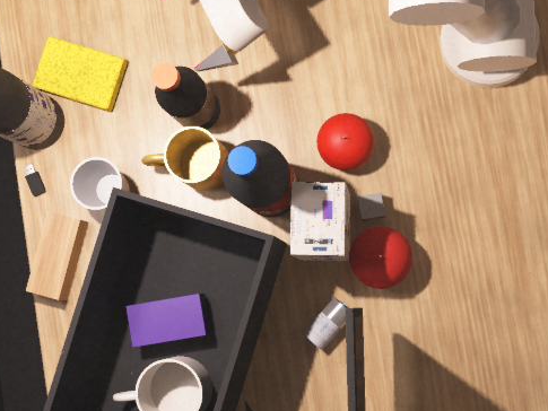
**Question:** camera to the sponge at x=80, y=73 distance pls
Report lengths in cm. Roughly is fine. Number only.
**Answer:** 153

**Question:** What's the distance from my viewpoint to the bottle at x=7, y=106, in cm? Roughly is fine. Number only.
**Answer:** 135

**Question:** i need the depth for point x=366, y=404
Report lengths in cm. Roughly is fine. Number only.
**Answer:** 148

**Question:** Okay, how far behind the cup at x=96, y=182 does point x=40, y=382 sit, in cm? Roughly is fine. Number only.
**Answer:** 83

